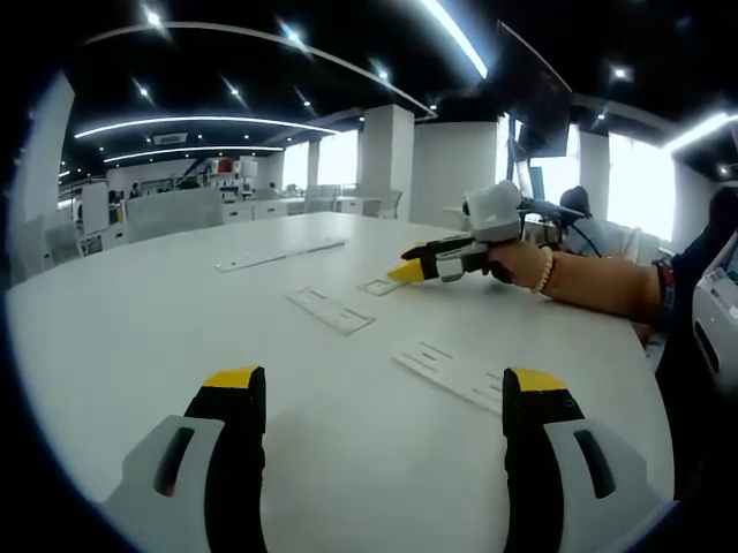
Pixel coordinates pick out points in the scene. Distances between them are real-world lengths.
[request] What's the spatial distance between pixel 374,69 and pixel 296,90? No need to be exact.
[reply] About 5 feet.
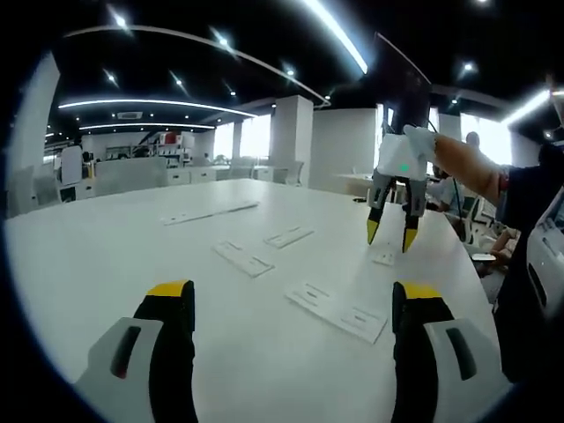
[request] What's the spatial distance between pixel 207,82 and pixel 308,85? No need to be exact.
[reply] About 8 feet.
